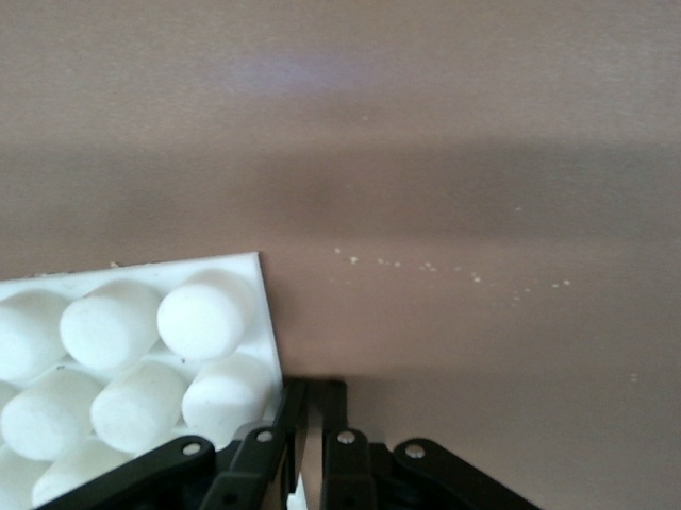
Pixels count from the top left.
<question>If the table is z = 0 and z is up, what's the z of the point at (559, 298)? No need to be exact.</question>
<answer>0 cm.</answer>
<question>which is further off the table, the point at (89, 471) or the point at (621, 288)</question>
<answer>The point at (89, 471).</answer>
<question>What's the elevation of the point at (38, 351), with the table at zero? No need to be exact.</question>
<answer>2 cm.</answer>
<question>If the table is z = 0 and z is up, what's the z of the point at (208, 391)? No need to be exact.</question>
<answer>2 cm.</answer>
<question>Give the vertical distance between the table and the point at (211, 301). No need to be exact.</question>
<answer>2 cm.</answer>
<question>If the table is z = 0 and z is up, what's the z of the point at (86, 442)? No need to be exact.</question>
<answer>2 cm.</answer>
